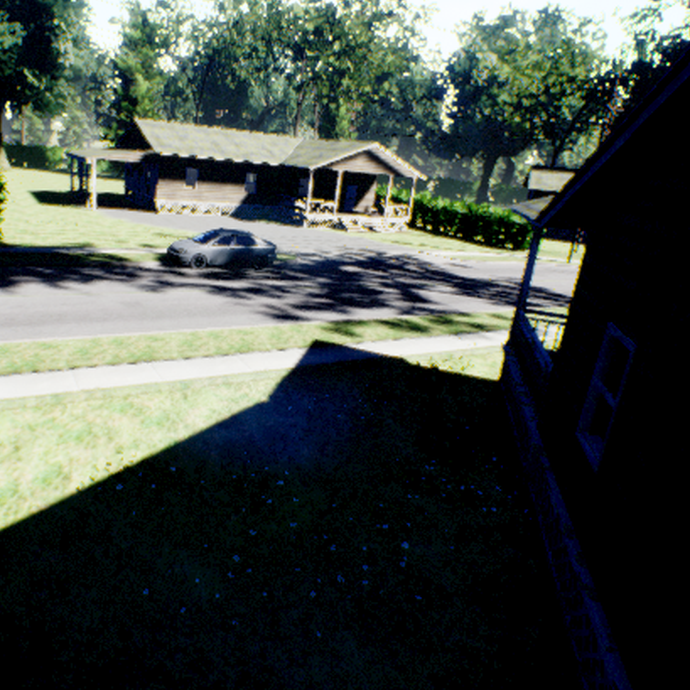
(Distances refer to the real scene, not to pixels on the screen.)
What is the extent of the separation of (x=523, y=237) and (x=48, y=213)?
33.6 meters

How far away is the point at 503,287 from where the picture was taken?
2784cm

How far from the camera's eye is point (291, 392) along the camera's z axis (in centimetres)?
1235

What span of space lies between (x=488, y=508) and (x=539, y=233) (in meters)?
7.25

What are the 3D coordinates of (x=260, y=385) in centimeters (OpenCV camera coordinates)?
(-197, 92, 1244)

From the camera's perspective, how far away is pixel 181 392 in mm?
11451

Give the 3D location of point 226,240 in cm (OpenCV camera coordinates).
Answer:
(-521, -465, 2318)

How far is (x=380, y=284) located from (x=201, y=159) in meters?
22.0

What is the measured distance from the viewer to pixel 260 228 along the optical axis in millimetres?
37623

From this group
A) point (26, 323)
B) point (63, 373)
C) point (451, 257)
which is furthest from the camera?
point (451, 257)

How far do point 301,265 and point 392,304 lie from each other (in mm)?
6745

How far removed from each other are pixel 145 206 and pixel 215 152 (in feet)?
23.8

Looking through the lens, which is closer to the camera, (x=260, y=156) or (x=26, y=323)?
(x=26, y=323)

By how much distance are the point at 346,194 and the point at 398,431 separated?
39413 mm

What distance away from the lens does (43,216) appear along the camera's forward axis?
30.9 metres

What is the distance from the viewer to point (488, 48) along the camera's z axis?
81.2m

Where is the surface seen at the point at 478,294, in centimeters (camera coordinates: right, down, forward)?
(595, -236, 2552)

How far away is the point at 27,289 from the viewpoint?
1670cm

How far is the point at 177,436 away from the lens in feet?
32.0

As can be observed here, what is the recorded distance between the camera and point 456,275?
96.0 ft

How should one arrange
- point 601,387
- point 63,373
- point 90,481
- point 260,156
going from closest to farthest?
1. point 601,387
2. point 90,481
3. point 63,373
4. point 260,156

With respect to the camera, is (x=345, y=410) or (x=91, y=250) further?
(x=91, y=250)

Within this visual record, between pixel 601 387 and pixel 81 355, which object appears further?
pixel 81 355
